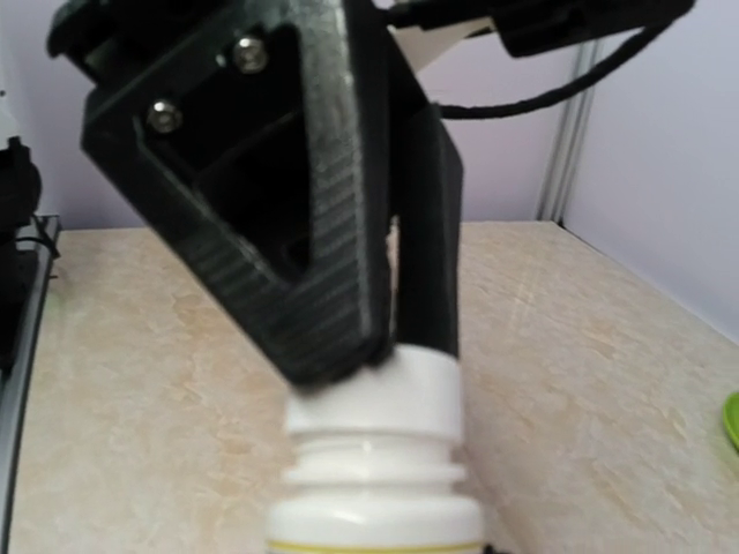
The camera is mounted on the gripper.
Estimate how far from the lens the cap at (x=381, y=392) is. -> 0.081 meters.
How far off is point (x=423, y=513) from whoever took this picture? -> 0.075 meters.
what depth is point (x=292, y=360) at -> 0.082 meters.
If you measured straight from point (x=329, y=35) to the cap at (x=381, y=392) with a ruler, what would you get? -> 0.060 meters.
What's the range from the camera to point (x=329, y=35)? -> 0.096 meters.
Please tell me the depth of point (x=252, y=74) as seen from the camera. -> 0.107 meters.
